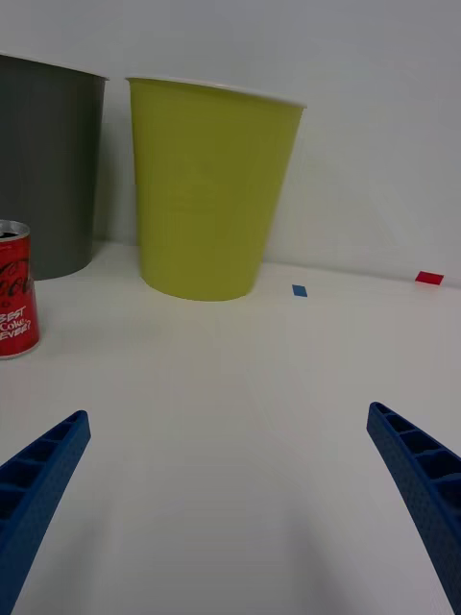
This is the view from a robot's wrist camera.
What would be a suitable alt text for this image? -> A gripper's view of two bins and a red soda can on a white surface.
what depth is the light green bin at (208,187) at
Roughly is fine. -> 393 millimeters.
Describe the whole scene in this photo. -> Two large bins, one dark gray and one yellow-green, stand on a white surface against a pale wall. A red soda can is partly in view at the left edge, and small blue and red patches lie toward the right. Two blue gripper fingers reach in from the lower corners.
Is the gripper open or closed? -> Open, with fingers apart
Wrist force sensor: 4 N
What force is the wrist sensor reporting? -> The wrist sensor is reporting a force of 4 N.
